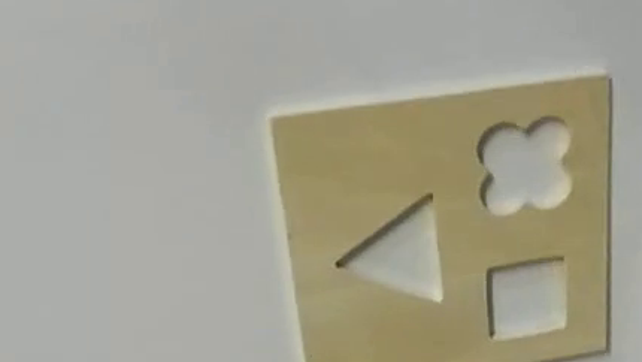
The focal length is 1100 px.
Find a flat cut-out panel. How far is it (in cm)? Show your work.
Position in the image: (460, 244)
Endpoints: (287, 260), (610, 220)
Span in the image = √((610 - 287)² + (260 - 220)²) = 325 px
Real span ≈ 13.3 cm
Distance from the camera = focal length × real span / span in the image = 1100 × 13.3 / 325 = 45.0 cm
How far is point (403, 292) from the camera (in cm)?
44.4
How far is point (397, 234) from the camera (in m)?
0.431
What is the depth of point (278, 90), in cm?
39.4
